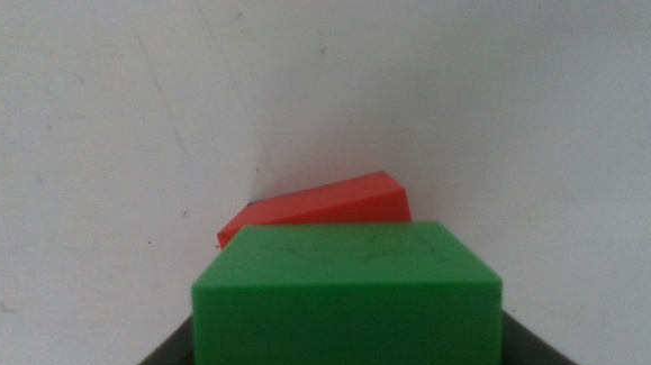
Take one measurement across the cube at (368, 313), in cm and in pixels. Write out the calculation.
Actual size ≈ 5.6 cm
Opposite edges: (193, 313), (500, 313)
Size in pixels = 500 − 193 = 307 px
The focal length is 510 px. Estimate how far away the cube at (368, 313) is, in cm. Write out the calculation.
Distance from the camera = focal length × actual size / size in pixels = 510 × 5.6 / 307 = 9.3 cm
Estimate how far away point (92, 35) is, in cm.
16.7
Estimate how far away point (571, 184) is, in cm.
17.1
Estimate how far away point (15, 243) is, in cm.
17.9
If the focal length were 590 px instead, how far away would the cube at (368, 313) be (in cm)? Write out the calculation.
Distance from the camera = focal length × actual size / size in pixels = 590 × 5.6 / 307 = 10.8 cm
